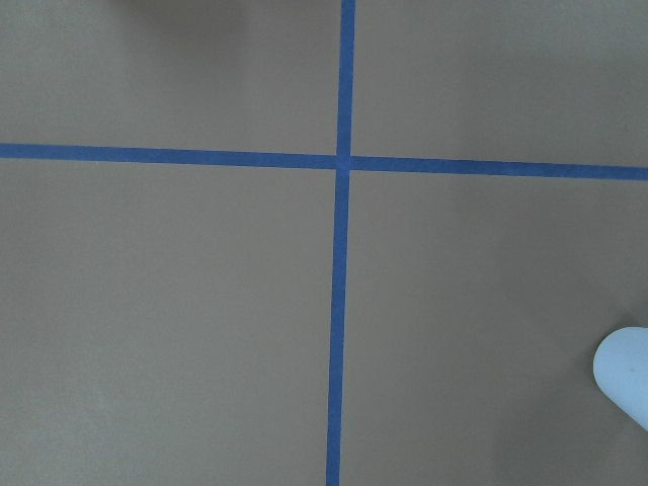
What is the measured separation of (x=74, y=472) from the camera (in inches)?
13.38

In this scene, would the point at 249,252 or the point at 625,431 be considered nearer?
the point at 249,252

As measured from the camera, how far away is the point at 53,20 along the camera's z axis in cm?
31.9

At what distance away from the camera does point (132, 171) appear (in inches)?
12.90

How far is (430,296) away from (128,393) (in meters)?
0.229

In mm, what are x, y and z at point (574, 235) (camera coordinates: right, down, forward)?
(183, -8, 344)

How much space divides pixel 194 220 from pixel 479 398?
0.245 m

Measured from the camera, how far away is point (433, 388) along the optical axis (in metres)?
0.347

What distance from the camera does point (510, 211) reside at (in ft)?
1.118

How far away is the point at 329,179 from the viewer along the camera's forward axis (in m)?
0.334

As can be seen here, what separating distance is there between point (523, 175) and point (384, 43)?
0.137m

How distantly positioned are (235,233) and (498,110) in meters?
0.207

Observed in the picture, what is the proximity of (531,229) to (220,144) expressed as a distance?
0.758ft

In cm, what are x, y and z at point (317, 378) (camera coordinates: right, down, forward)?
(-0.5, 9.6, 34.3)

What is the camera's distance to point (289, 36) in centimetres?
32.6

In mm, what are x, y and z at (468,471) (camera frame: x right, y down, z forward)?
(108, 169, 353)

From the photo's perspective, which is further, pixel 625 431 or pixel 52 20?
pixel 625 431

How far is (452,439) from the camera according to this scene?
0.350 m

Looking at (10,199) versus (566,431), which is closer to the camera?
(10,199)

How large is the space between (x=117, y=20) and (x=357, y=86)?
6.70 inches

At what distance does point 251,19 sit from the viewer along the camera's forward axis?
32.4 cm
